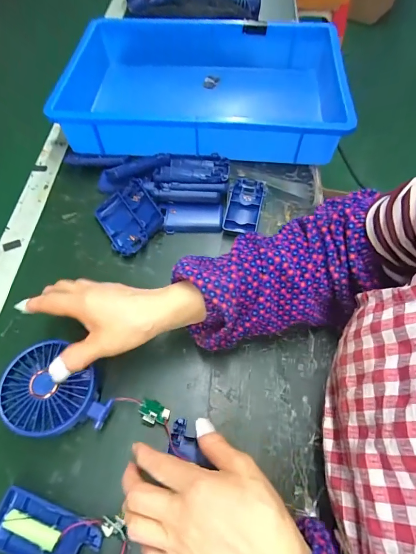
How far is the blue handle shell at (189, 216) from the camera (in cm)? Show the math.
Edges: (164, 218), (223, 218)
Actual span ≈ 8.3 cm
Span in the image = 223 - 164 = 59 px
Focal length ≈ 340 px
Distance from the camera = focal length · actual span / span in the image = 340 · 8.3 / 59 = 47.8 cm
